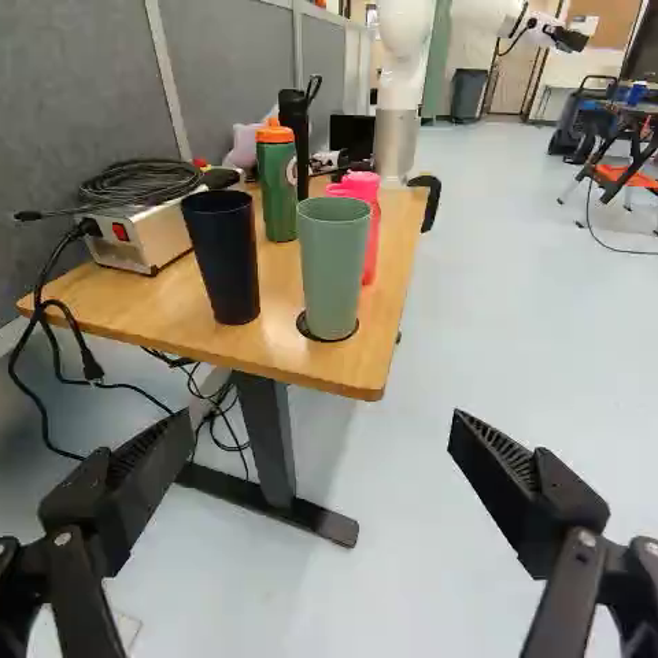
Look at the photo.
When the green cup is moved to the black tumbler, does it go right or left in the photo?
Left
I need to know whether the black tumbler is too wide for fingers that open to 4 centimetres. Is it? Reply YES or NO.
YES
How does the orange lid compare with the black tumbler in distance from the camera? Answer closer or farther.
Farther
From what you can see, is the green cup narrow enough to fit between fingers opened to 4 centimetres? Reply YES or NO.
NO
Does the orange lid lie farther from the camera than the green cup, or closer to it?
Farther
